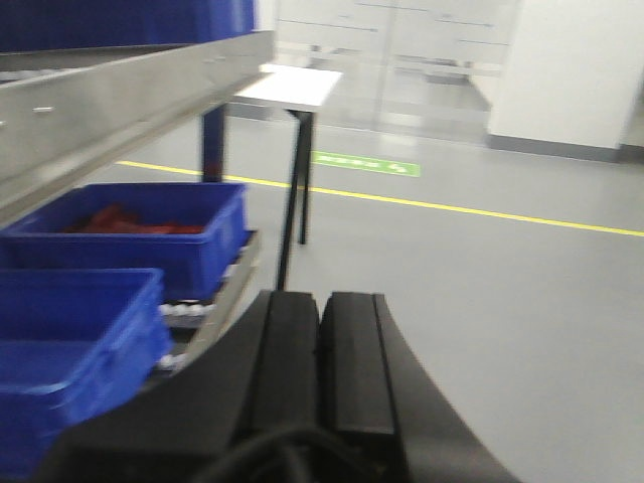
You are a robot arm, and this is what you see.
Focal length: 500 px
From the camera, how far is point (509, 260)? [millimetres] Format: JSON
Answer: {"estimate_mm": 2319}
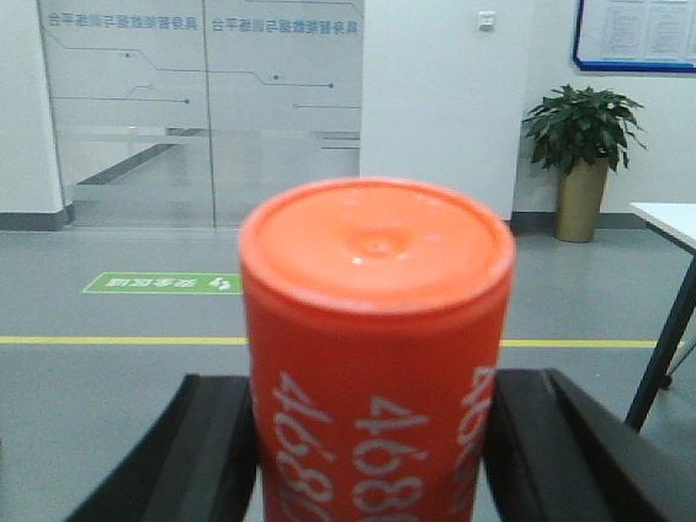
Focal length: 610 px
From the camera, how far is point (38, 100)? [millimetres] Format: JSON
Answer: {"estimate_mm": 3427}
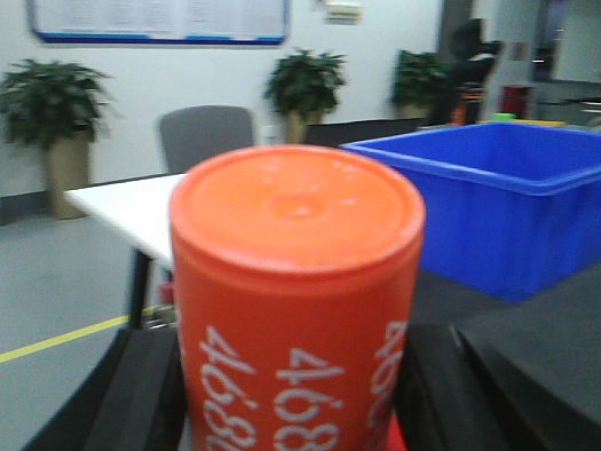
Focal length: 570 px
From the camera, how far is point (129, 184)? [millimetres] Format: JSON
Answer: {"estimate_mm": 1686}
